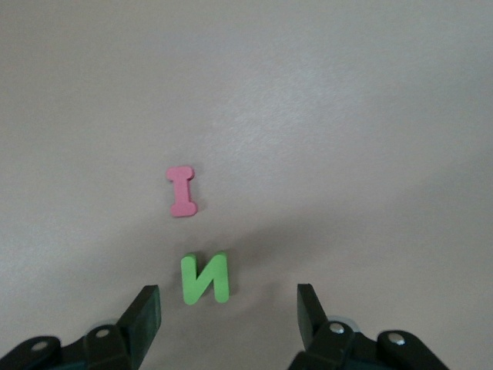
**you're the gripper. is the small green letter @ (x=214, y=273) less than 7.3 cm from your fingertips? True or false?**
true

